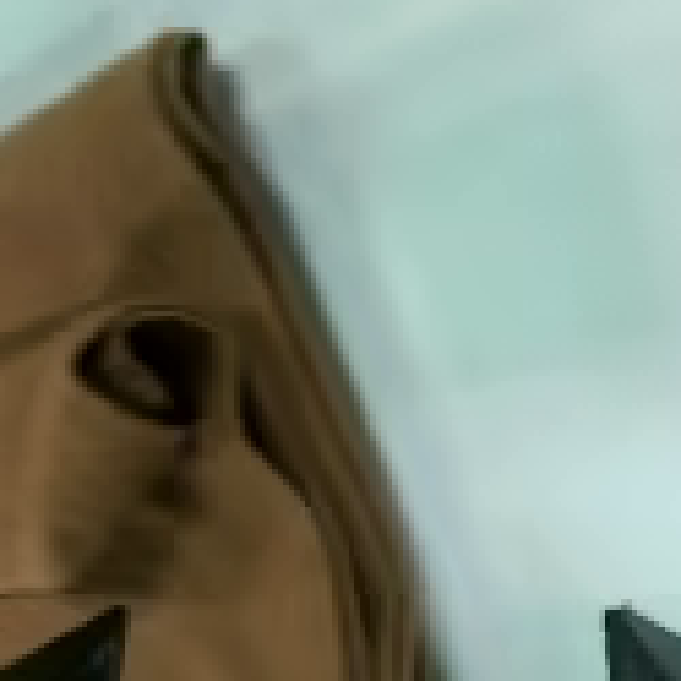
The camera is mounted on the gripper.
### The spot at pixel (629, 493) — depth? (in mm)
approx. 201 mm

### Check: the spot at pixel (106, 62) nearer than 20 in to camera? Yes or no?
yes

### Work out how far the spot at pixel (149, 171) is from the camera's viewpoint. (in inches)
approx. 8.4 in

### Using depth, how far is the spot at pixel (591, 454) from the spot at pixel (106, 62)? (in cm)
approx. 11.1 cm

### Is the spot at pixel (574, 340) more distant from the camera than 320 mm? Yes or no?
no

